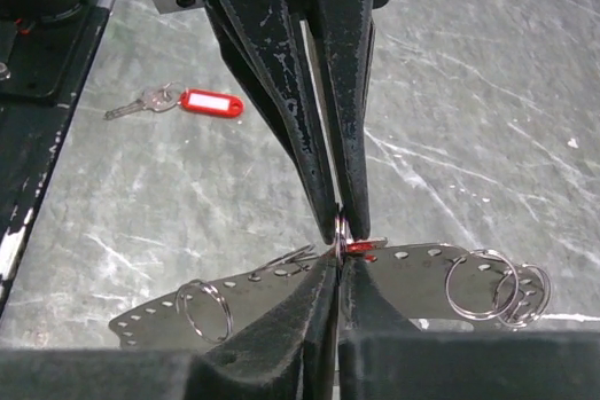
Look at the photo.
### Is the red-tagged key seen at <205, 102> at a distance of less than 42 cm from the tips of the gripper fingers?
Yes

